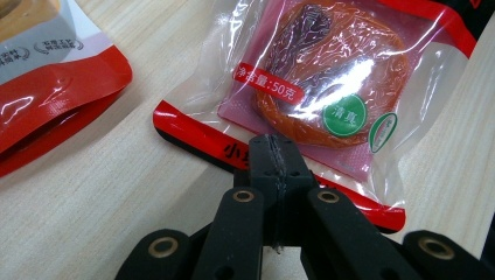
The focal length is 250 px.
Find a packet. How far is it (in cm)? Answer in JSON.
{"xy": [330, 72], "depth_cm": 10.2}
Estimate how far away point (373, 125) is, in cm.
10.4
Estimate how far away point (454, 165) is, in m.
0.13
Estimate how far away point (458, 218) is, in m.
0.12
